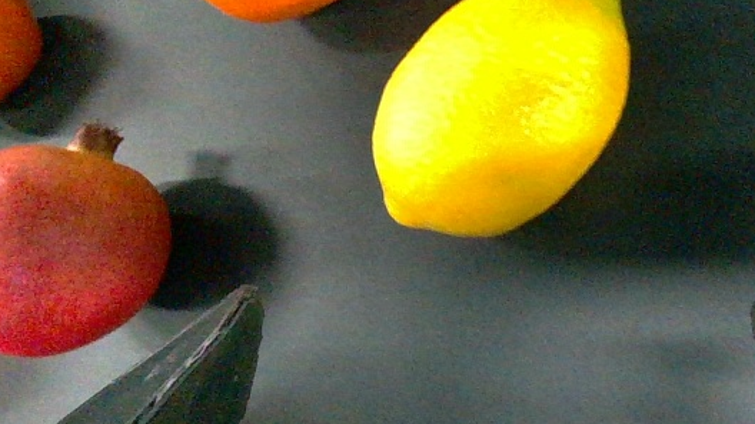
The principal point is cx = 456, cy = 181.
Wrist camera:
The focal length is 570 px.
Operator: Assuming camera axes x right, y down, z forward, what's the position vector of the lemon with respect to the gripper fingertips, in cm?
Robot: (0.4, -4.2, 4.0)
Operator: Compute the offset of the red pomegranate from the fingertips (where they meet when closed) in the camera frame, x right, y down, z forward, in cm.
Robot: (-13.5, 0.2, 8.9)
